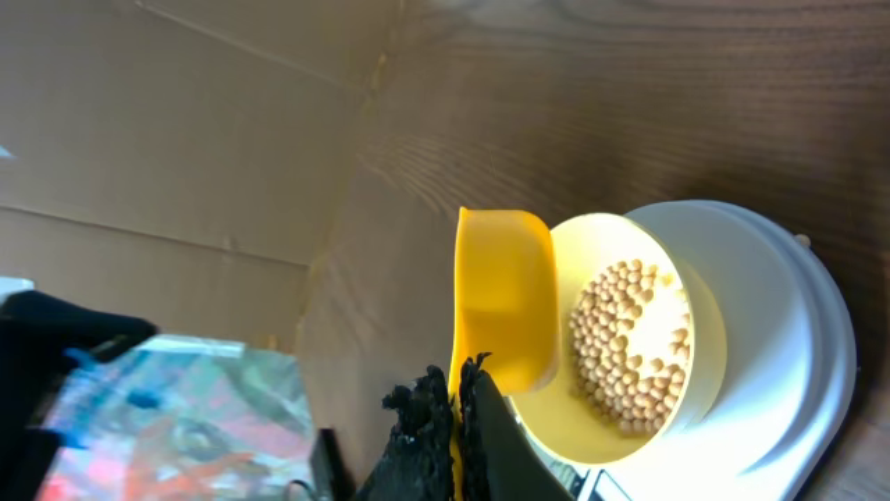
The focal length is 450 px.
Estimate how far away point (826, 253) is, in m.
0.208
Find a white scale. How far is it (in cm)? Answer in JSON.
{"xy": [743, 457], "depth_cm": 18.8}
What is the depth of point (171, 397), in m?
0.957
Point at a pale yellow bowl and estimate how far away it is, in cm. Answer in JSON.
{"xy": [598, 238], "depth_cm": 24.0}
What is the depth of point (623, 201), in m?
0.316
